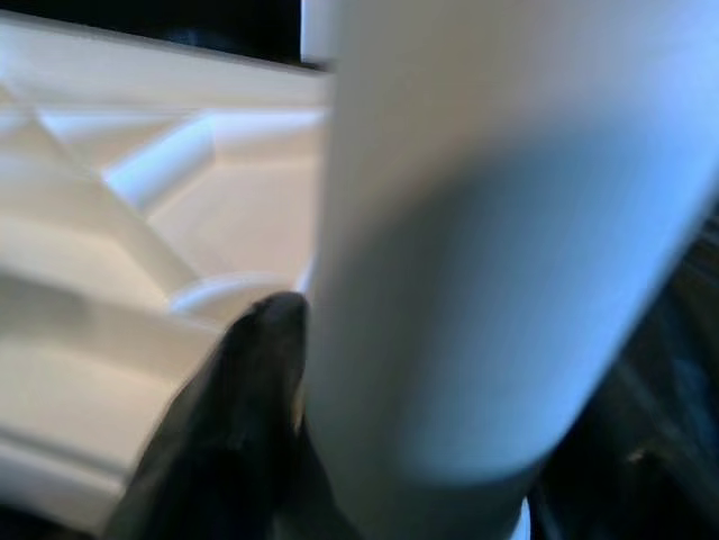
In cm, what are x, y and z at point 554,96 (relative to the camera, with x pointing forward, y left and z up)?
(4.4, -1.9, 1.6)

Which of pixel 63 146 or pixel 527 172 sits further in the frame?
pixel 63 146

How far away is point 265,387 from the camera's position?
2.51 inches

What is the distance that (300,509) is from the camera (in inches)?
2.57

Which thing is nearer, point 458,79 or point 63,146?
point 458,79

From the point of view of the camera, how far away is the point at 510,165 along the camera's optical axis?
0.05 meters

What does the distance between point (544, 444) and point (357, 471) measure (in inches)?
0.93

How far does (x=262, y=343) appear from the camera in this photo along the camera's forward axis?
0.229ft

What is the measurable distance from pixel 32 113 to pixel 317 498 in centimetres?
22.5

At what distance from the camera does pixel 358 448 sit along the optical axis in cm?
5.7

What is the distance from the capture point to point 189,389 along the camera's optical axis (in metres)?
0.07

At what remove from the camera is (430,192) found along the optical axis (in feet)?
0.16

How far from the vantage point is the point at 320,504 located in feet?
0.21

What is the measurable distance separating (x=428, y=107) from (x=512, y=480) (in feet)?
0.15

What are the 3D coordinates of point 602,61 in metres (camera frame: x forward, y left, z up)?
(0.043, -0.023, 0.019)

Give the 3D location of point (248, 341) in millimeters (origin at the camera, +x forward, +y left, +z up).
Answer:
(70, 17, -12)

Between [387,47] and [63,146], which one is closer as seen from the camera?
[387,47]

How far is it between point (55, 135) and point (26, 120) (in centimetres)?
2.0

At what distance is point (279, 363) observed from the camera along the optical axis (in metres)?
0.07

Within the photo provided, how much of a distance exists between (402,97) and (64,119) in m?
0.22

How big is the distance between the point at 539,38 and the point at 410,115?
0.52 inches
